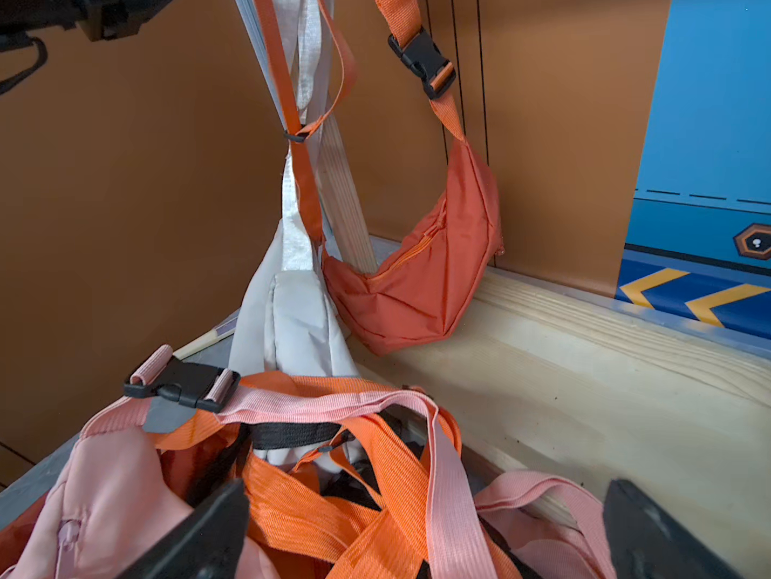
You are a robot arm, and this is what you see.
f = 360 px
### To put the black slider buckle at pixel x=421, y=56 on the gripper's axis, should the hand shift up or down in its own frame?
Move up.

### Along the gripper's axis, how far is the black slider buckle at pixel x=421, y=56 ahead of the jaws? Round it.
About 36 centimeters along the axis.

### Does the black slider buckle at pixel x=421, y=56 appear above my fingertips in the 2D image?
Yes.

